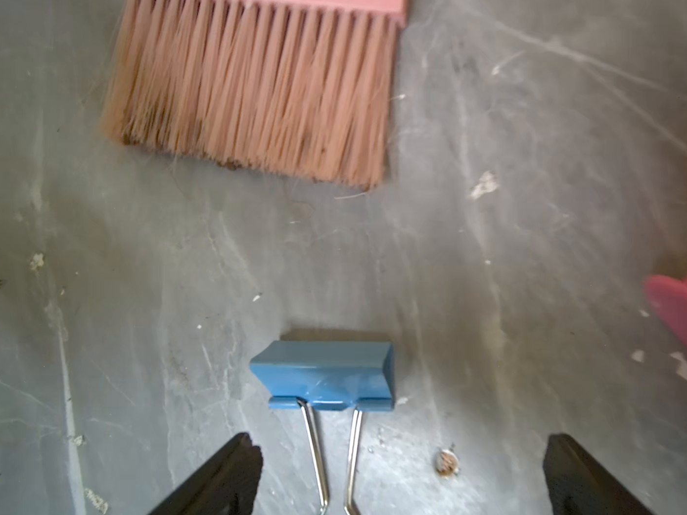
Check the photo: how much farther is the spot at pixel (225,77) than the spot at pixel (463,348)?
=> About 2.0 cm.
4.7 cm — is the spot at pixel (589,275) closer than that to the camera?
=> no
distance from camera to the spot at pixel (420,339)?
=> About 13.0 cm.
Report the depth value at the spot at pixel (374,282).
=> Its depth is about 13.6 cm.
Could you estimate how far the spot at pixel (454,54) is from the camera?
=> I'd estimate 12.6 cm.
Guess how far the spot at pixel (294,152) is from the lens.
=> The depth is 13.6 cm.
